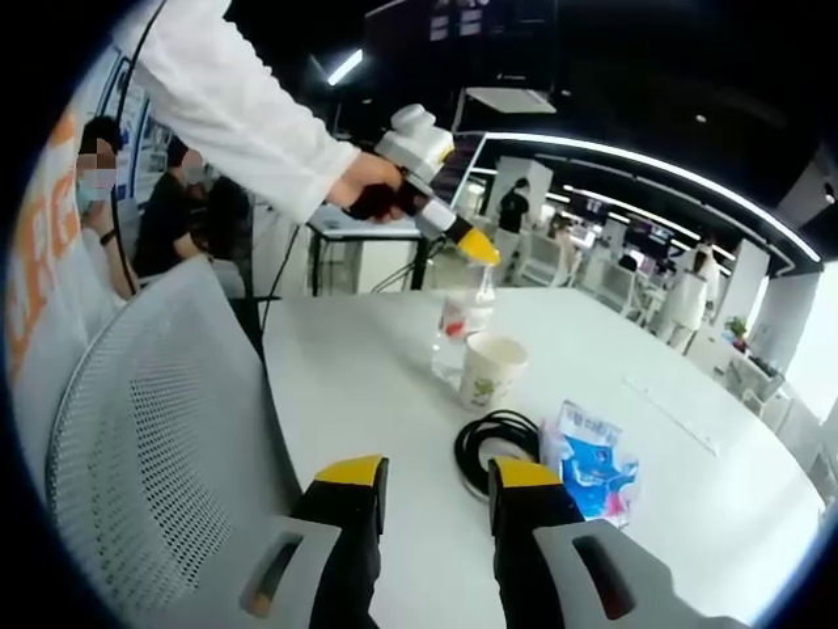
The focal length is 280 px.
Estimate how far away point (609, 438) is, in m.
0.28
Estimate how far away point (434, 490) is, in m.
0.22
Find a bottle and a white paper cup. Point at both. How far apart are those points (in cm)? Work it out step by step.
Bottle: pixel (466, 308), depth ~ 31.6 cm
White paper cup: pixel (502, 370), depth ~ 28.3 cm
Difference across the image ~ 7.5 cm
Depth difference = 31.6 - 28.3 = 3.3 cm
Straight-line distance = sqrt(difference across the image**2 + depth difference**2) = sqrt(7.5**2 + 3.3**2) = 8.2 cm
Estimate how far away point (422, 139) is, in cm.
24.3
